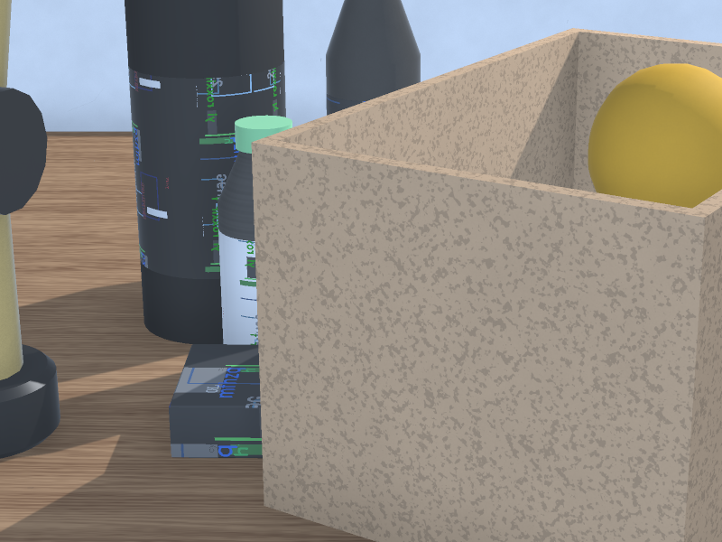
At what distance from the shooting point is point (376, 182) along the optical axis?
0.620 metres

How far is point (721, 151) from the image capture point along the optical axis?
72.4 cm

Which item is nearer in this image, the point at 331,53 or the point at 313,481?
the point at 313,481

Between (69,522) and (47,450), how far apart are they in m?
0.077

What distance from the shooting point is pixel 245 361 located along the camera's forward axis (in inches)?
31.28

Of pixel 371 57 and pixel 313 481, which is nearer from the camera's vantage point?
pixel 313 481

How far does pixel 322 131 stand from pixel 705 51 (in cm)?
26.3

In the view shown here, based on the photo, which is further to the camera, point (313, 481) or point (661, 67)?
point (661, 67)

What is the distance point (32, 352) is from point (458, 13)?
2.139 ft

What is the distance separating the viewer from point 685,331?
1.842 feet

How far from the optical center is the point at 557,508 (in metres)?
0.615

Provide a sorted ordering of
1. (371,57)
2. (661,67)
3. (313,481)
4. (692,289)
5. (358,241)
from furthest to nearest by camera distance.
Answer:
(371,57)
(661,67)
(313,481)
(358,241)
(692,289)

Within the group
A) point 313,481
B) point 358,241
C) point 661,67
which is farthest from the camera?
point 661,67

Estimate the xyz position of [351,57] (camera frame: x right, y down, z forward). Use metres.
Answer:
(-0.006, -0.131, 0.954)

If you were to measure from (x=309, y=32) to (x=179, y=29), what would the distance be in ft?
1.705

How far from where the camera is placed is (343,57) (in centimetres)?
95.7

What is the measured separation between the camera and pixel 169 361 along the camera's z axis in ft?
2.846

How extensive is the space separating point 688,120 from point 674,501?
8.28 inches

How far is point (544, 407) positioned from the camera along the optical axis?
60.5 cm

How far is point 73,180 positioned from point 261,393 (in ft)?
1.885

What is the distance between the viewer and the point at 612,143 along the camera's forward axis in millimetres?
736

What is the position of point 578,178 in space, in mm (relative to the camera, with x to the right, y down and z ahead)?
(126, -54, 901)

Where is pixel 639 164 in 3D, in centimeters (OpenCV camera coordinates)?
(13.0, -5.0, 72.7)
